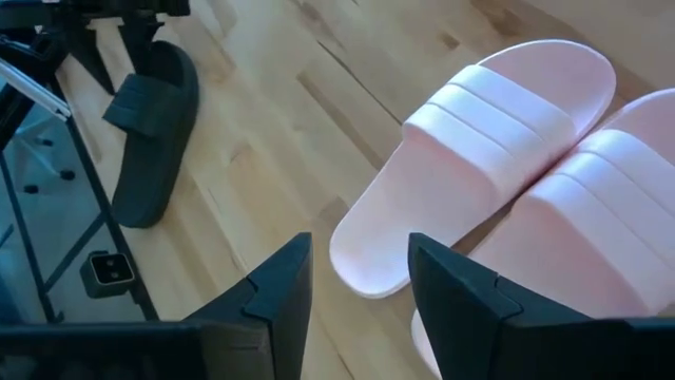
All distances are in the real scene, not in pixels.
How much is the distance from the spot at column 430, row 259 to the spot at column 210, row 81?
42.3 cm.

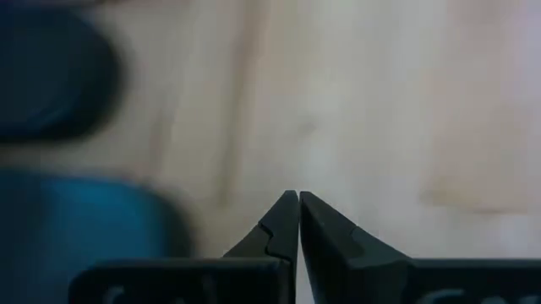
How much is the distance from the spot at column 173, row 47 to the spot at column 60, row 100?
6.5 cm.

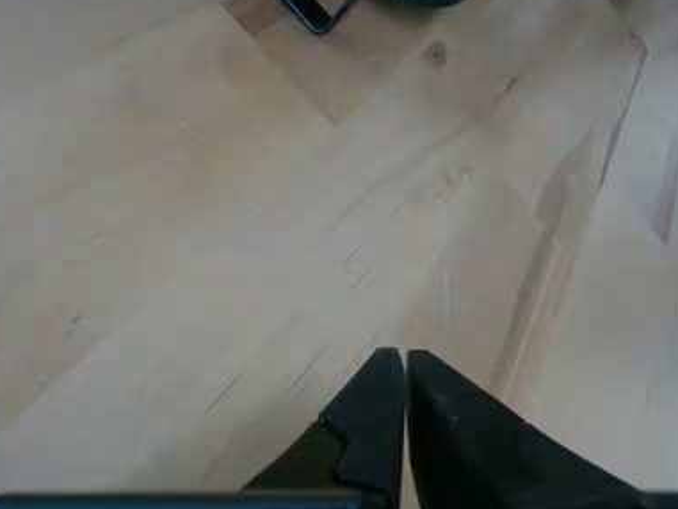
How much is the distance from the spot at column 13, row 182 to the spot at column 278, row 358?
5.8 cm.

